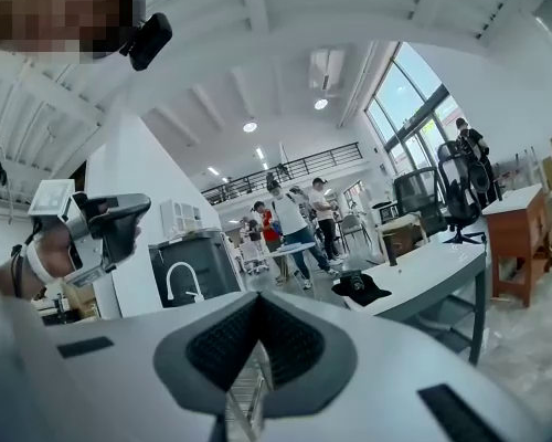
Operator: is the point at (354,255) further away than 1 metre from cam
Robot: Yes
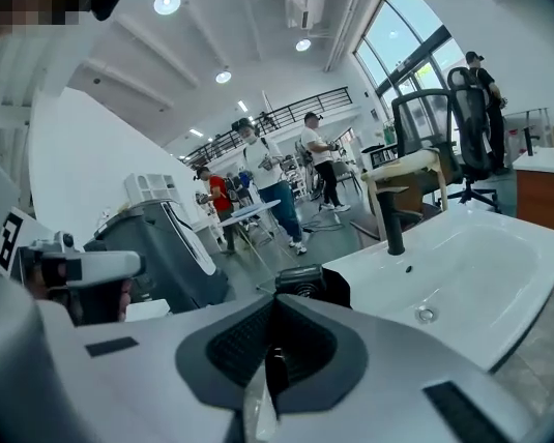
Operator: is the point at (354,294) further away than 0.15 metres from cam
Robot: Yes
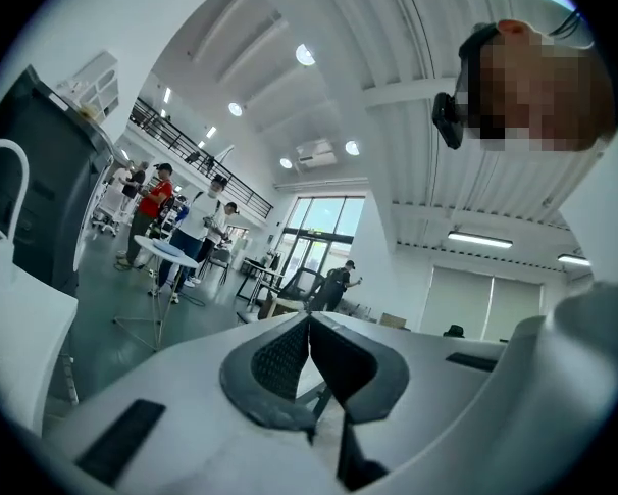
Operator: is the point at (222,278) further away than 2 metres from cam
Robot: Yes
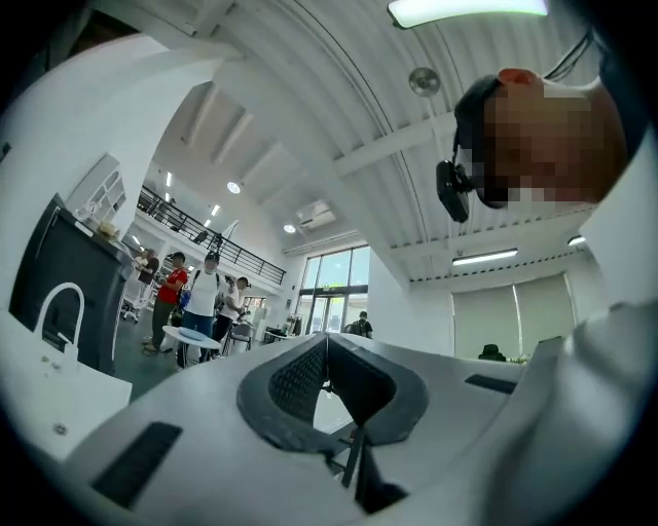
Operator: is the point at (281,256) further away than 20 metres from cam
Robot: No
